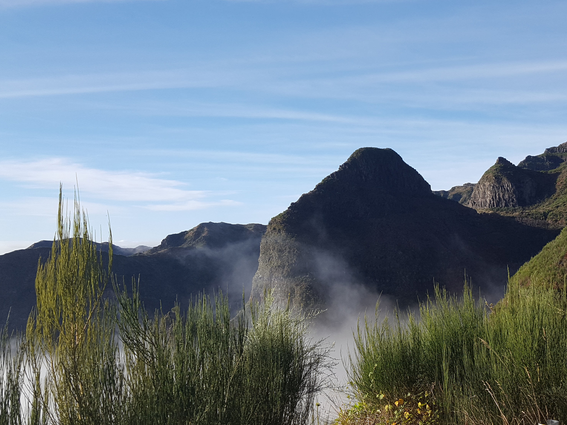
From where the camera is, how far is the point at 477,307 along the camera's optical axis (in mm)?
5411

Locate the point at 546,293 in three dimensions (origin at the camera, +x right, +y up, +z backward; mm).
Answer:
(2478, -772, -4650)

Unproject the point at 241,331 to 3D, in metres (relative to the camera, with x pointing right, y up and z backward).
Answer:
(-0.29, -0.87, -3.95)

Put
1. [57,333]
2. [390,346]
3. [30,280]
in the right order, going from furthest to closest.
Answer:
[30,280], [390,346], [57,333]

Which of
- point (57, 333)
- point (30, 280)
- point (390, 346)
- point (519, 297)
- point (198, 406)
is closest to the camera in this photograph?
point (198, 406)

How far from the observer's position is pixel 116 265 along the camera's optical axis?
76.2 m

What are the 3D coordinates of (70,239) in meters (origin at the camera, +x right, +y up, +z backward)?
(-1.26, -0.16, -3.43)

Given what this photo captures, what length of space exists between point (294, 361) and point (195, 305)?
167 centimetres

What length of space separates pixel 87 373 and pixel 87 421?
0.83 feet

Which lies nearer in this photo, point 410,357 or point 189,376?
point 189,376

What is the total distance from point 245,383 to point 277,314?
2.88 m

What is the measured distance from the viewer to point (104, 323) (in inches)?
130

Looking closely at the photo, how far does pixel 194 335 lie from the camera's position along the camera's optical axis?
3.46 meters

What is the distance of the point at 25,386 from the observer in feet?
11.1

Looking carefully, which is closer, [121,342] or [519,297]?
[121,342]

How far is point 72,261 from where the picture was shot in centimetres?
330

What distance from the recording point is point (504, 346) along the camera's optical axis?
3979mm

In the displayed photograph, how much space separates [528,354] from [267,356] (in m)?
2.34

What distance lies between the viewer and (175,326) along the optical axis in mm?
3261

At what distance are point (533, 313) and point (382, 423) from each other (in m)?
1.64

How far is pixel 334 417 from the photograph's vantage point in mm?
5655

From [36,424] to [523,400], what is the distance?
3.04 meters

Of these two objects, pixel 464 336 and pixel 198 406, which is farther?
pixel 464 336
